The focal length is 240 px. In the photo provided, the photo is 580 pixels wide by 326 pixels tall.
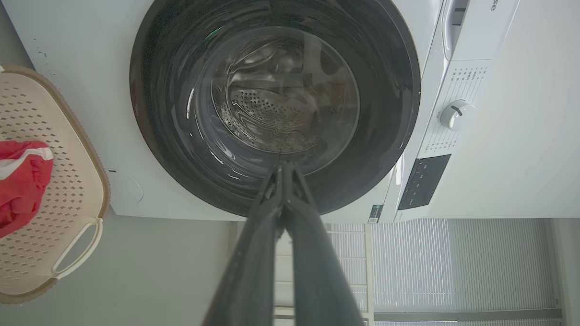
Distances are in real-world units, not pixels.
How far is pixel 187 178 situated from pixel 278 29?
33.7cm

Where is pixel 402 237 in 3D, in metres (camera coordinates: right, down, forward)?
(0.829, 0.548, 1.761)

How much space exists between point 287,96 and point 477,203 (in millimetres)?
596

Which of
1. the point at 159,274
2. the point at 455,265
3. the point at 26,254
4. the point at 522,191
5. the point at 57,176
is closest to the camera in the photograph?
the point at 26,254

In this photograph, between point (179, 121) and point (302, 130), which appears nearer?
point (179, 121)

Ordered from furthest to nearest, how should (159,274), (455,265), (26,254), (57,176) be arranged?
(455,265), (159,274), (57,176), (26,254)

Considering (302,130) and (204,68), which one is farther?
(302,130)

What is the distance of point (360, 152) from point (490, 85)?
0.277m

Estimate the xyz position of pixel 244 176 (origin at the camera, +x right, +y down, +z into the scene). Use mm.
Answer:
(-102, 30, 524)

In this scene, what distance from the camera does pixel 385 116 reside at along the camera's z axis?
0.419 metres

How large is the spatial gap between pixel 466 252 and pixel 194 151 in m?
1.992

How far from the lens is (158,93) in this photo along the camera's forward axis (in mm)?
398

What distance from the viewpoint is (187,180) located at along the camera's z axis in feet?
1.623

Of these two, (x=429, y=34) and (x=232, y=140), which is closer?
(x=429, y=34)

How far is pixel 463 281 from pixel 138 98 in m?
2.155

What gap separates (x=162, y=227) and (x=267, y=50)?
2.670 feet

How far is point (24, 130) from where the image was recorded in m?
0.373

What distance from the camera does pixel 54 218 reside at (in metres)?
0.422

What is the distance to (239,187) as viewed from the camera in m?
0.520

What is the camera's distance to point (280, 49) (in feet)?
1.374

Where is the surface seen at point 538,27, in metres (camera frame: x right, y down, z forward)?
(0.429, -0.234, 0.375)

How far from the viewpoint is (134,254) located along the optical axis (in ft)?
2.483

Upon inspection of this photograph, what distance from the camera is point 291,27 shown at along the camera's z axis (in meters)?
0.377
